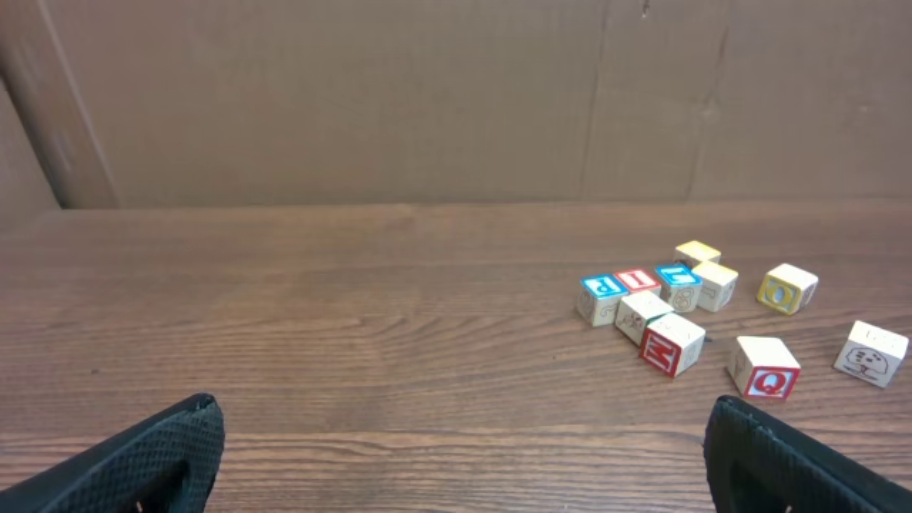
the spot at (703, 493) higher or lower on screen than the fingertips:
Lower
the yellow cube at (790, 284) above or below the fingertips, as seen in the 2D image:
Above
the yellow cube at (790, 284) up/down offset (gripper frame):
Down 4.8in
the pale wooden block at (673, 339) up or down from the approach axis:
Down
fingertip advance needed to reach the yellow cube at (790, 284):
10.7in
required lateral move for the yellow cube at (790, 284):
Right
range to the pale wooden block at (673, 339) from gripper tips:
11.1in
